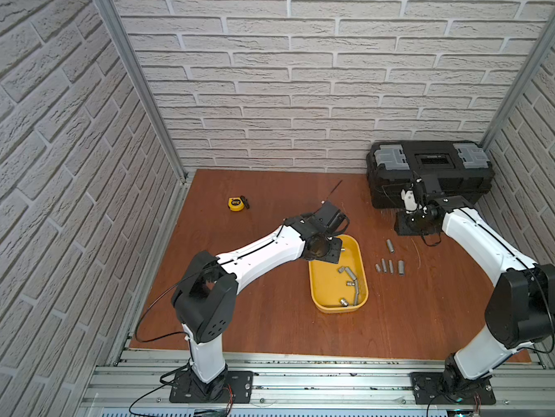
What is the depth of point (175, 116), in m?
1.05
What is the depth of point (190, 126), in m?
1.09
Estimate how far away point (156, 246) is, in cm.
107.1
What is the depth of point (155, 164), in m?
1.07
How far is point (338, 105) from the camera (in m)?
1.03
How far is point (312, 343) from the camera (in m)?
0.83
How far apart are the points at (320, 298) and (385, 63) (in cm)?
74.2
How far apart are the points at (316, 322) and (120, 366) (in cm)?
55.1
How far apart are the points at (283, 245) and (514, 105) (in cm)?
92.2
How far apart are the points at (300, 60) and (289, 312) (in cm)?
75.6
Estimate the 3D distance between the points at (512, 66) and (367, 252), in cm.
73.3
